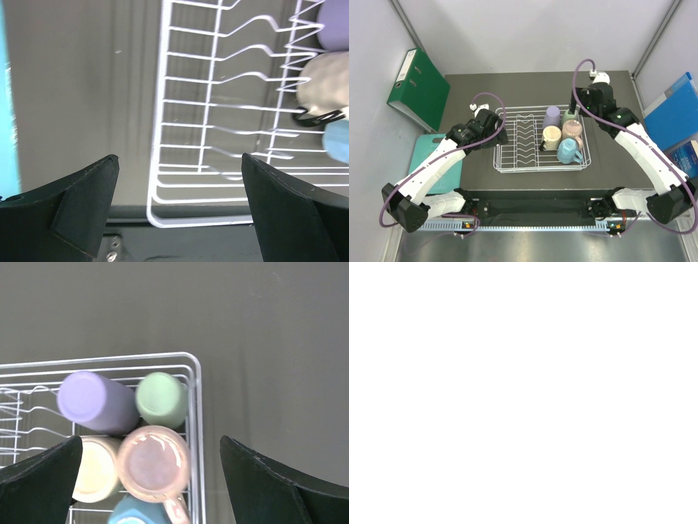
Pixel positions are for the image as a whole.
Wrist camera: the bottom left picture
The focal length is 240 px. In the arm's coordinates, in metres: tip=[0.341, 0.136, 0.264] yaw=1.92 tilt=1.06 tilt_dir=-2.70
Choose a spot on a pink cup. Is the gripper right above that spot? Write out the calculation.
Pink cup: at (153, 464)
Where the gripper would land: (168, 445)
Error right in the picture ≈ -0.016 m
Error up in the picture ≈ -0.020 m
Picture right, in the arm's axes = (cos(yaw), sin(yaw)) = (cos(1.92), sin(1.92)) = (-0.342, 0.940)
Picture up, in the arm's axes = (-sin(yaw), cos(yaw)) = (-0.940, -0.342)
Move = error right · picture right + error up · picture up = -0.016 · (-0.342, 0.940) + (-0.020) · (-0.940, -0.342) = (0.024, -0.008) m
Target = tip + move = (0.341, 0.136) + (0.024, -0.008) = (0.365, 0.128) m
Length of the move = √(0.024² + (-0.008)²) = 0.025 m
Lined up (within 0.02 m)? 0.025 ≥ 0.02, so no
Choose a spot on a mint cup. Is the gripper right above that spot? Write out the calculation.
Mint cup: at (161, 399)
Where the gripper would land: (168, 445)
Error right in the picture ≈ -0.008 m
Error up in the picture ≈ 0.054 m
Picture right, in the arm's axes = (cos(yaw), sin(yaw)) = (cos(1.92), sin(1.92)) = (-0.342, 0.940)
Picture up, in the arm's axes = (-sin(yaw), cos(yaw)) = (-0.940, -0.342)
Move = error right · picture right + error up · picture up = -0.008 · (-0.342, 0.940) + 0.054 · (-0.940, -0.342) = (-0.048, -0.026) m
Target = tip + move = (0.341, 0.136) + (-0.048, -0.026) = (0.293, 0.110) m
Length of the move = √((-0.048)² + (-0.026)²) = 0.055 m
Lined up (within 0.02 m)? 0.055 ≥ 0.02, so no
